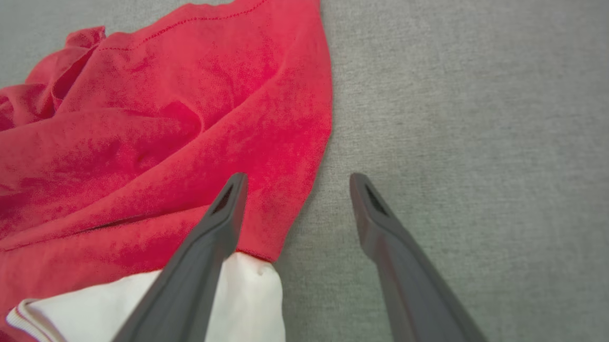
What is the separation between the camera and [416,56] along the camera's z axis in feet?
0.513

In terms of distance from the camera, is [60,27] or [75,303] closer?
[75,303]

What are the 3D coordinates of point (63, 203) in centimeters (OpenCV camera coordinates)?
(-15.6, 2.2, 15.7)

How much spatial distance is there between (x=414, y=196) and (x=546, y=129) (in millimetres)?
80

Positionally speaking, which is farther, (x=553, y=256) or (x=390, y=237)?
(x=553, y=256)

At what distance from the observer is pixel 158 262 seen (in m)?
0.142

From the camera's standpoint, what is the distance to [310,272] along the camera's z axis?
0.140 m

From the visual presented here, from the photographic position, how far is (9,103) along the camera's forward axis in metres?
0.158

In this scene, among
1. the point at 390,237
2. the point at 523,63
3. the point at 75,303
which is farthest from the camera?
the point at 523,63

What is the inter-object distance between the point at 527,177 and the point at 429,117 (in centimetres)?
5.7

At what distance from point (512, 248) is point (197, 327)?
0.143 metres

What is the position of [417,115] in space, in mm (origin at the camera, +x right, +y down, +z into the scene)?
(64, -31, 147)

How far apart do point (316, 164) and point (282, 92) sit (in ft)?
0.147

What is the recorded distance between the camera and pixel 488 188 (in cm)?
13.4

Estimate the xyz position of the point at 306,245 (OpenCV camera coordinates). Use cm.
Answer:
(0.1, 4.1, 14.3)

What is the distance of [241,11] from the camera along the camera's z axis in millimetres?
176

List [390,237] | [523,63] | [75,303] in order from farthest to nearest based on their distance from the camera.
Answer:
[523,63] > [75,303] > [390,237]

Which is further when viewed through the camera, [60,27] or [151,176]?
[60,27]

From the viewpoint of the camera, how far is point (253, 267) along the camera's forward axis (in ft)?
0.414

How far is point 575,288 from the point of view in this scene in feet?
0.388

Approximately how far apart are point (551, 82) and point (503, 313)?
12.6 centimetres

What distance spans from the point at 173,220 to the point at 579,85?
0.782 ft

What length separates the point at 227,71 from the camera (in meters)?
0.162
